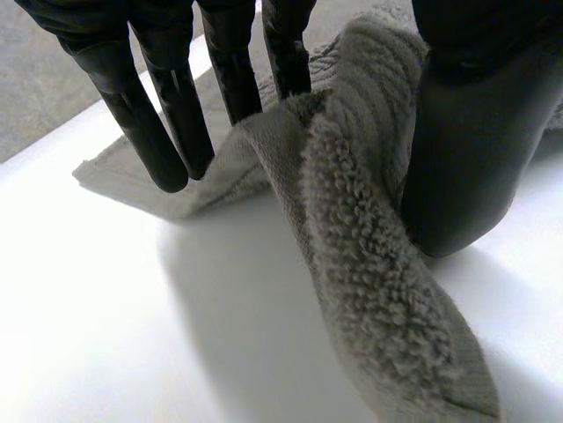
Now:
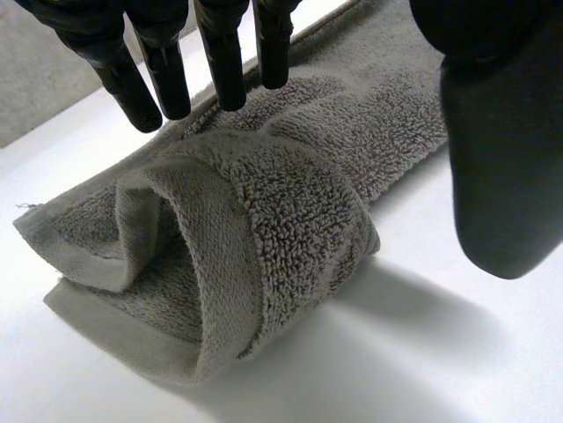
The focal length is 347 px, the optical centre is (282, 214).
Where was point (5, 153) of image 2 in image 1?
[81, 118]
